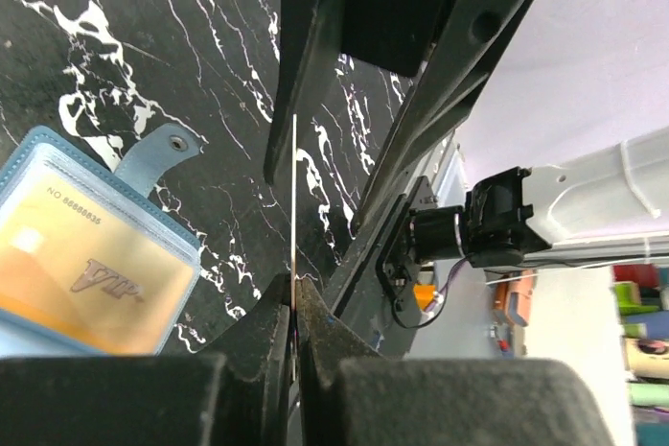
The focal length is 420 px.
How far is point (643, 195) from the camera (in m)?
0.337
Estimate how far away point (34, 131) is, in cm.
18.2
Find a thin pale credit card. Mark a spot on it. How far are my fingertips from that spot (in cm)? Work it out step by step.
Where the fingertips would meet: pixel (292, 283), depth ≈ 14.9 cm
Thin pale credit card: pixel (68, 268), depth ≈ 17.2 cm
Forward = object depth - fingertip depth = 17.2 - 14.9 = 2.3 cm
Right of the fingertips ≈ -9.4 cm
Down from the fingertips ≈ -0.4 cm
Distance = √(forward² + right² + down²) = √(2.3² + (-9.4)² + (-0.4)²) = 9.7 cm
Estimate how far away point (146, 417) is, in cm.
3.1
